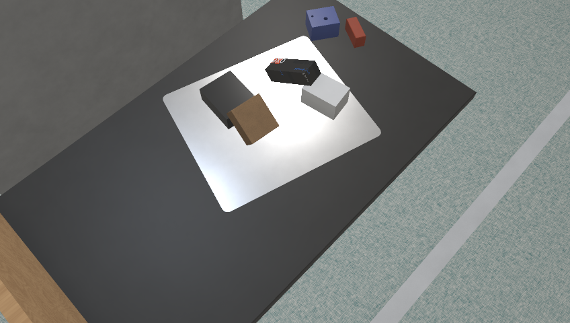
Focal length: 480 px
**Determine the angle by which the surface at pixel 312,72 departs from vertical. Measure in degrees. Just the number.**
30

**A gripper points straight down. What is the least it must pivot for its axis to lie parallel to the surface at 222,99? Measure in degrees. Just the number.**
90

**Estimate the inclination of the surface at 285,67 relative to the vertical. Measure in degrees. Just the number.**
60

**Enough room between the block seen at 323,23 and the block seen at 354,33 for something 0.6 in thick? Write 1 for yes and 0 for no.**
1

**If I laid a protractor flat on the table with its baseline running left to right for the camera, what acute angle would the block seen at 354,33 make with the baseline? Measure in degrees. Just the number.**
74

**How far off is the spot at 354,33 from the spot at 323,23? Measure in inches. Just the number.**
3.1

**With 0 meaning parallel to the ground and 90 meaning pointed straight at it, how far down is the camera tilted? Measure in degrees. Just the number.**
61

